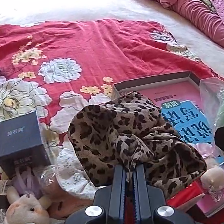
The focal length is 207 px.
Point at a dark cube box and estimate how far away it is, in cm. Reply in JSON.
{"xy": [20, 144], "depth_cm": 24.6}
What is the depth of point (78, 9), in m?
0.787
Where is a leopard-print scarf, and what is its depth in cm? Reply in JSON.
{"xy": [129, 138], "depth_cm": 12.6}
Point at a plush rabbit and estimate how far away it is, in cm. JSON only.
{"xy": [29, 208], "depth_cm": 20.3}
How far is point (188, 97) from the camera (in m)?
0.469
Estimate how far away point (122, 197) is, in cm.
8.8
